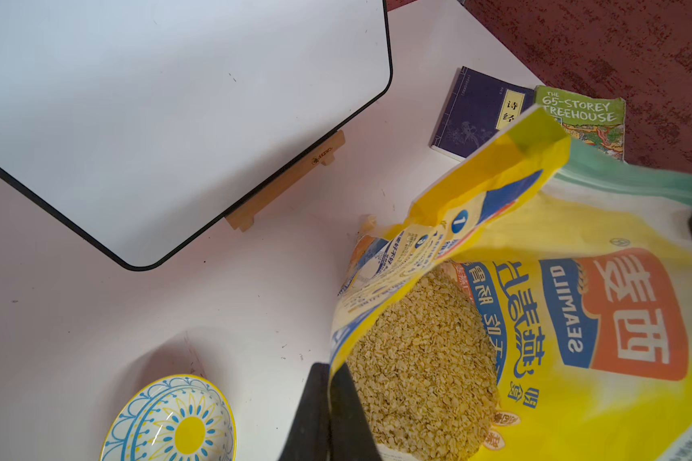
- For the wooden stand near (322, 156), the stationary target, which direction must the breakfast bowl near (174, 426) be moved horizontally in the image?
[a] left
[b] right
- [b]
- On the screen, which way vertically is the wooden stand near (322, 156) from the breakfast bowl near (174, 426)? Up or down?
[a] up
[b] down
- [a]
